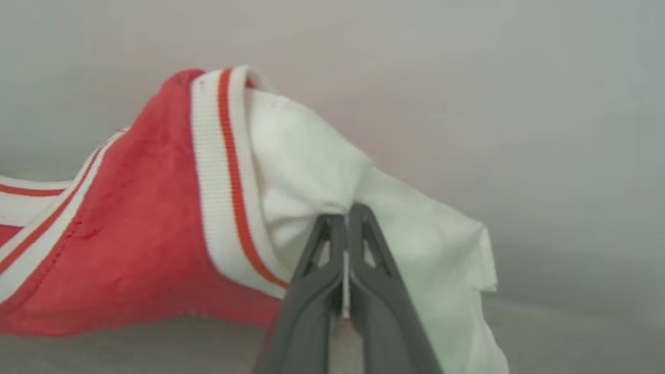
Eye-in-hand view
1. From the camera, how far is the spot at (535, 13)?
Around 28 cm.
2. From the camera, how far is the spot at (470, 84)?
Around 32 cm.
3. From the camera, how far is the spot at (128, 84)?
Around 39 cm.
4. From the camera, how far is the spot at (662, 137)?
Around 32 cm.
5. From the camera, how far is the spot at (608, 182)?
Around 37 cm.
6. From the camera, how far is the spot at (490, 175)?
Around 38 cm.
